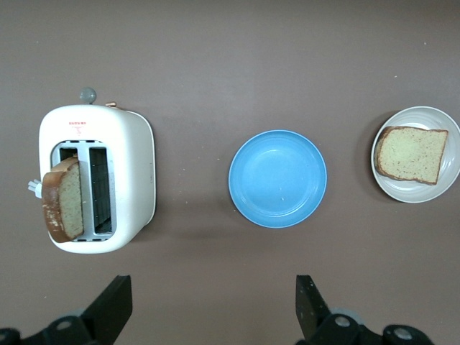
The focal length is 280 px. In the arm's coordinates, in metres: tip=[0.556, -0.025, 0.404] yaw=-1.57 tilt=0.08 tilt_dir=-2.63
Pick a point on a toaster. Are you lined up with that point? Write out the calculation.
Toaster: pixel (111, 138)
Where the gripper would land: (219, 175)
Error right in the image ≈ -0.152 m
Error up in the image ≈ 0.082 m
Image right, in the arm's axes = (cos(yaw), sin(yaw)) = (cos(-1.57), sin(-1.57)) = (0.001, -1.000)
Image up, in the arm's axes = (-sin(yaw), cos(yaw)) = (1.000, 0.001)
Move = error right × image right + error up × image up = -0.152 × (0.001, -1.000) + 0.082 × (1.000, 0.001) = (0.082, 0.152) m
New position = tip + move = (0.556, -0.025) + (0.082, 0.152) = (0.638, 0.127) m
Distance to move = √(0.082² + 0.152²) = 0.173 m
Lined up (within 0.02 m)? 0.173 ≥ 0.02, so no
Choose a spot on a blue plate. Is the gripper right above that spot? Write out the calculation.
Blue plate: pixel (278, 175)
Where the gripper would land: (219, 175)
Error right in the image ≈ 0.120 m
Error up in the image ≈ -0.004 m
Image right, in the arm's axes = (cos(yaw), sin(yaw)) = (cos(-1.57), sin(-1.57)) = (0.001, -1.000)
Image up, in the arm's axes = (-sin(yaw), cos(yaw)) = (1.000, 0.001)
Move = error right × image right + error up × image up = 0.120 × (0.001, -1.000) + (-0.004) × (1.000, 0.001) = (-0.004, -0.120) m
New position = tip + move = (0.556, -0.025) + (-0.004, -0.120) = (0.552, -0.145) m
Distance to move = √((-0.004)² + (-0.120)²) = 0.120 m
Lined up (within 0.02 m)? 0.120 ≥ 0.02, so no
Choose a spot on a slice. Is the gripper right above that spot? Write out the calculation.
Slice: pixel (61, 192)
Where the gripper would land: (219, 175)
Error right in the image ≈ -0.199 m
Error up in the image ≈ 0.017 m (measured in the arm's xy plane; from this camera angle, the point appears below the landing spot)
Image right, in the arm's axes = (cos(yaw), sin(yaw)) = (cos(-1.57), sin(-1.57)) = (0.001, -1.000)
Image up, in the arm's axes = (-sin(yaw), cos(yaw)) = (1.000, 0.001)
Move = error right × image right + error up × image up = -0.199 × (0.001, -1.000) + 0.017 × (1.000, 0.001) = (0.017, 0.199) m
New position = tip + move = (0.556, -0.025) + (0.017, 0.199) = (0.573, 0.174) m
Distance to move = √(0.017² + 0.199²) = 0.200 m
Lined up (within 0.02 m)? 0.200 ≥ 0.02, so no
